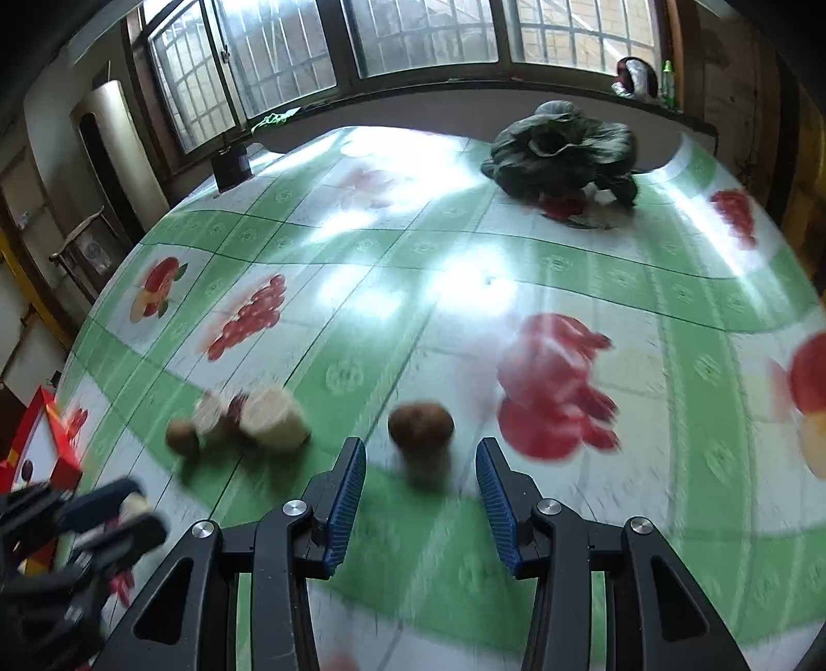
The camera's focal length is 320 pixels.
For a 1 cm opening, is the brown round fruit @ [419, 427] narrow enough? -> No.
